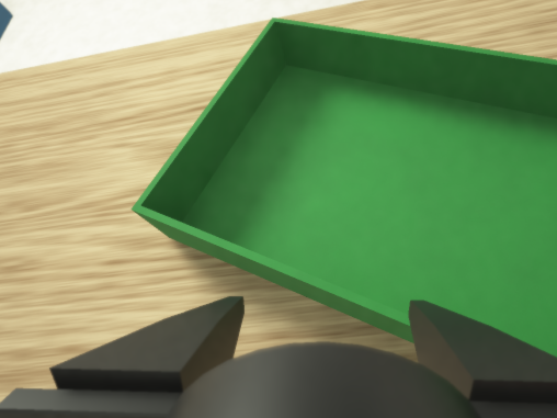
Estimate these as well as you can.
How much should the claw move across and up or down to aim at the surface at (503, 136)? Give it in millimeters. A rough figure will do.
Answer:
124mm right and 46mm up
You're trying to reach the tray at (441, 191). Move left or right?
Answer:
Right
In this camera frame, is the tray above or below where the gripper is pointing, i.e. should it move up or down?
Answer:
Up
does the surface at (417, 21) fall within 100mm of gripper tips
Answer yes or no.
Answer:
No
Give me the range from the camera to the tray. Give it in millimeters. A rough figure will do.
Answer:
222mm
